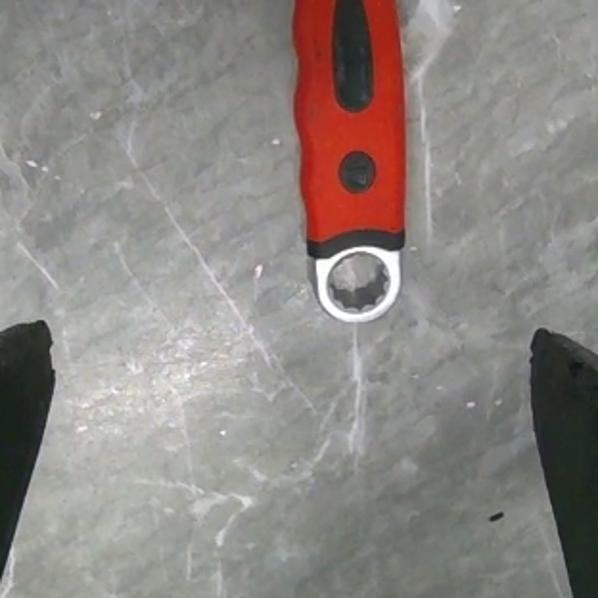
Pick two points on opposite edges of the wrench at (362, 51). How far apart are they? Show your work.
Actual span ~ 3.3 cm
Endpoints: (297, 53), (401, 50)
Apparent span = sqrt((401 - 297)**2 + (53 - 50)**2) = 104 px
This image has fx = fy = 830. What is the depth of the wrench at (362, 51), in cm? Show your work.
Distance = focal length * actual span / apparent span = 830 * 3.3 / 104 = 26.3 cm
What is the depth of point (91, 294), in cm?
28.7
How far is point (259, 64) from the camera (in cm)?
27.3
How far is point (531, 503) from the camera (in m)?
0.338
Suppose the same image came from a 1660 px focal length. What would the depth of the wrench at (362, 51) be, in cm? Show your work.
Distance = focal length * actual span / apparent span = 1660 * 3.3 / 104 = 52.7 cm
